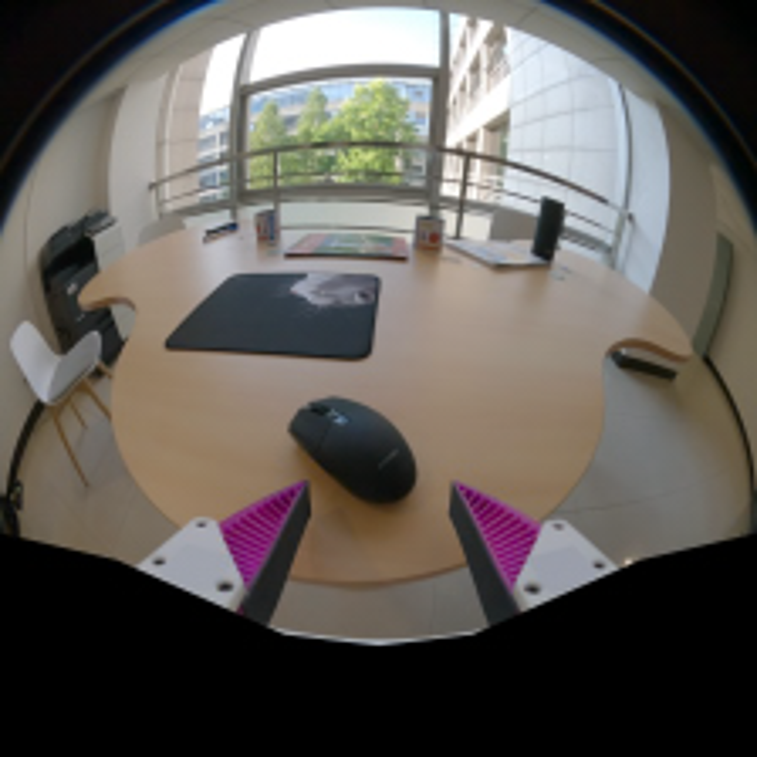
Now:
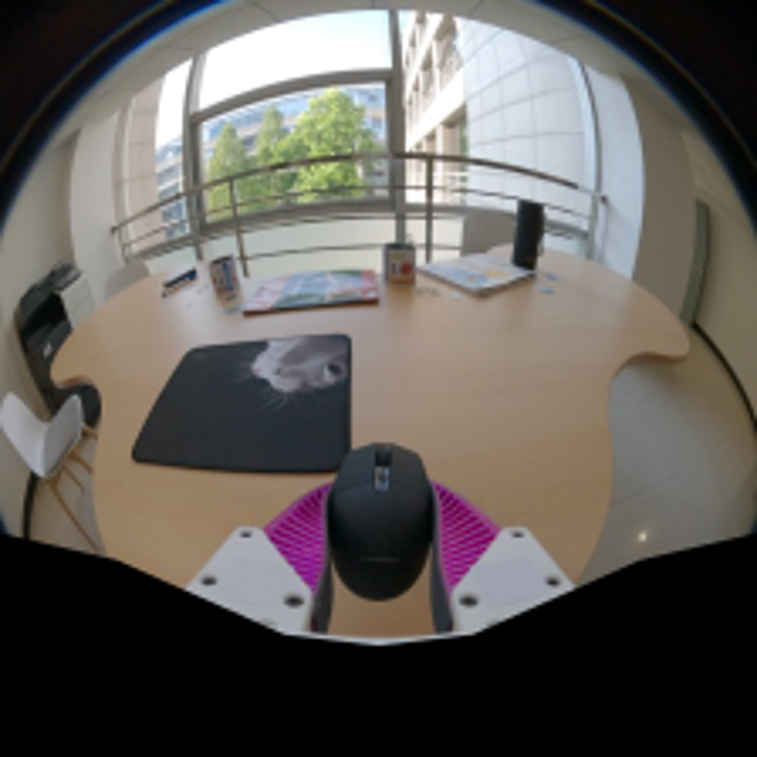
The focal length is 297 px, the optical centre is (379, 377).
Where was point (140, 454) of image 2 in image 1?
[173, 343]
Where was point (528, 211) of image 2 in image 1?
[551, 207]
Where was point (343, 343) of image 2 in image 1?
[373, 280]
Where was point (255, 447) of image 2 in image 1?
[287, 339]
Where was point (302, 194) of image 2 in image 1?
[339, 175]
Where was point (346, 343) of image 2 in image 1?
[376, 280]
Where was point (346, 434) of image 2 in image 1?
[369, 338]
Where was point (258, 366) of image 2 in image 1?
[296, 289]
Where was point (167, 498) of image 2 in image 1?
[193, 373]
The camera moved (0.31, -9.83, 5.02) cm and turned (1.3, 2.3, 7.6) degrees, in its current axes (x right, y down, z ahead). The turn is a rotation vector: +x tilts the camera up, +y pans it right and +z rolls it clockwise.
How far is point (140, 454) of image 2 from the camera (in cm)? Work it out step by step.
Match in image 1: (173, 343)
Lens distortion: too large to triangulate
Depth: about 27.1 cm
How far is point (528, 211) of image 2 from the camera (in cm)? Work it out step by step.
Match in image 1: (551, 207)
Lens distortion: too large to triangulate
Depth: about 65.3 cm
